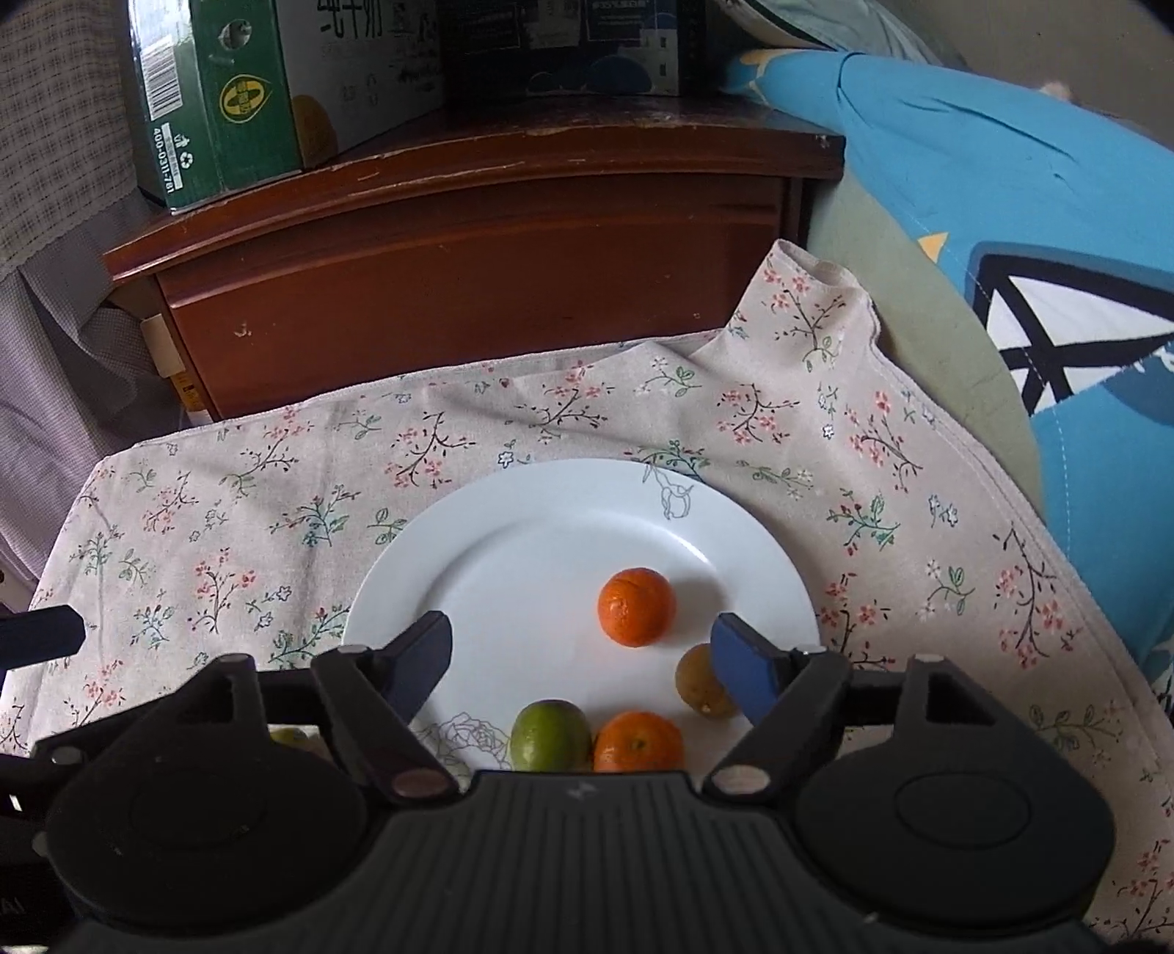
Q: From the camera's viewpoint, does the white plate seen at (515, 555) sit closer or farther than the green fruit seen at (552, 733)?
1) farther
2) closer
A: 1) farther
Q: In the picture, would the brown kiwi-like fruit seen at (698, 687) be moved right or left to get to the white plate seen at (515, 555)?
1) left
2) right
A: 1) left
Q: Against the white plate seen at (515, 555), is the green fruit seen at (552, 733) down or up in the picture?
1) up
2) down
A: 2) down
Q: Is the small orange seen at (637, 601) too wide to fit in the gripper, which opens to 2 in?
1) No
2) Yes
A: 1) No
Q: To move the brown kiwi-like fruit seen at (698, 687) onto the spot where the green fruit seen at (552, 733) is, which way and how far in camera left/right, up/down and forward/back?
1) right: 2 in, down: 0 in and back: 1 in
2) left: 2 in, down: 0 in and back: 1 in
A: 2) left: 2 in, down: 0 in and back: 1 in
